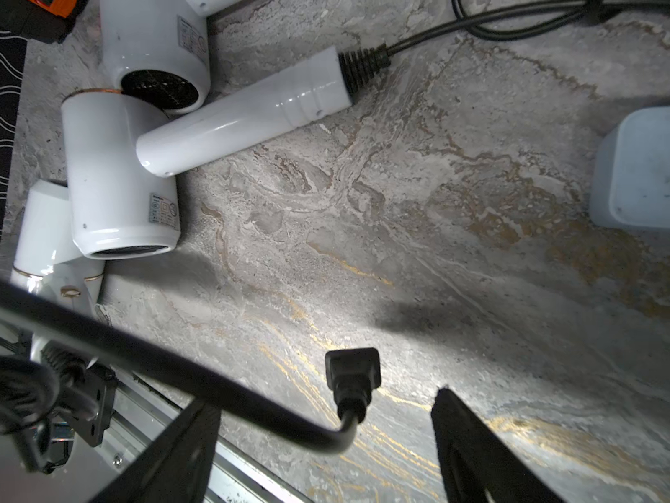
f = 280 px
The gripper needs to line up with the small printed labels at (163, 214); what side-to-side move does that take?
Left: 13.9 cm.

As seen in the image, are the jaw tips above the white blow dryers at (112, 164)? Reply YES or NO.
NO.

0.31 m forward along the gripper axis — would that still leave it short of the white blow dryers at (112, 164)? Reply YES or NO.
NO.

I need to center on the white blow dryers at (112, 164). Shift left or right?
Left.

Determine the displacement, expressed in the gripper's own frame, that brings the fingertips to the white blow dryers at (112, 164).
Left: 16.9 cm, up: 4.3 cm, forward: 15.7 cm.

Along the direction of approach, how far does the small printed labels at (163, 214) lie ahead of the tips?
15.7 cm.

